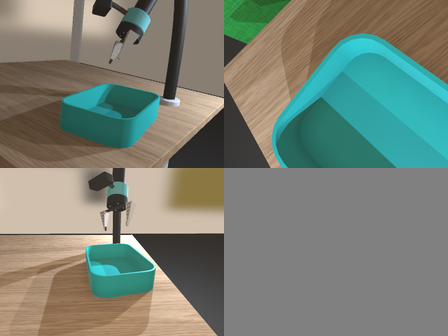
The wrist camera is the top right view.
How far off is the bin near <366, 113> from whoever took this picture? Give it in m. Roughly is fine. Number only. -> 0.30
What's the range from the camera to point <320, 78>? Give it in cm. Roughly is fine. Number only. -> 27
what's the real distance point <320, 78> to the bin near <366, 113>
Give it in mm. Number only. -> 92
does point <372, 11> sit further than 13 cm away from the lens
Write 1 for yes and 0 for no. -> 1
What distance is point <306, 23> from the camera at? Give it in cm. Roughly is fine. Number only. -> 35
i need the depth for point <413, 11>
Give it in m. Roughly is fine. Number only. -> 0.29
